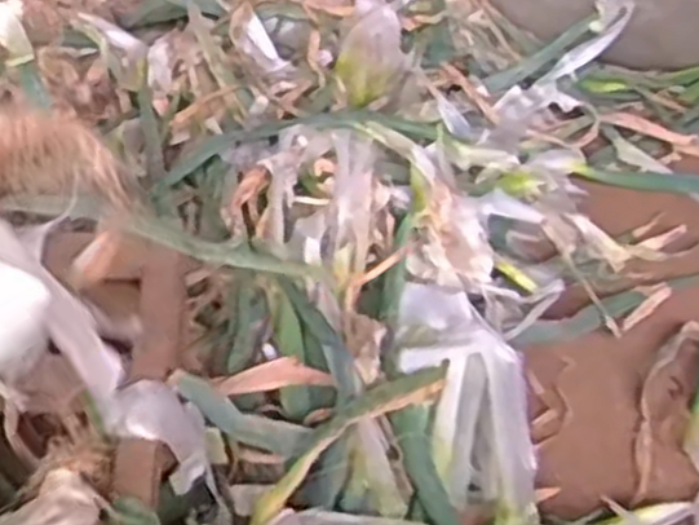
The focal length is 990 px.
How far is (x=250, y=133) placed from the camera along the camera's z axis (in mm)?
1266

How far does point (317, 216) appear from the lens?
1.131m

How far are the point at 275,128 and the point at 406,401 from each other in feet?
1.370

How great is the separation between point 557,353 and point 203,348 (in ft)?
1.352

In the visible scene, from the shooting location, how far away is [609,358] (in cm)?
120.0

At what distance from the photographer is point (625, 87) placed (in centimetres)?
158.3

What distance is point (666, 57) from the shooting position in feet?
5.450

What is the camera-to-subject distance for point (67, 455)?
63.4 cm

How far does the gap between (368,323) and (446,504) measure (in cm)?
19.0

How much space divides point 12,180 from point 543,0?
1163 millimetres

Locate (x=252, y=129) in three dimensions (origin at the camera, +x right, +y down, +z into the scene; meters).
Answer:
(-0.126, -0.171, 1.263)

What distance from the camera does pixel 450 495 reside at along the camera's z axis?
997 mm

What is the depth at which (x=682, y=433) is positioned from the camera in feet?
3.775

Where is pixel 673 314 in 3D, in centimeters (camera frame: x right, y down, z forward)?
(38.4, 5.7, 127.0)

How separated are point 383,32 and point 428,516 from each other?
83.8 centimetres

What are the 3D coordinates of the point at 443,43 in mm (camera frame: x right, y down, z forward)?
(151, -355, 1596)

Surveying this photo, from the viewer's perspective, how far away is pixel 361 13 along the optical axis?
5.088ft

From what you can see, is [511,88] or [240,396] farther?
[511,88]

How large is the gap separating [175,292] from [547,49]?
94.4 cm
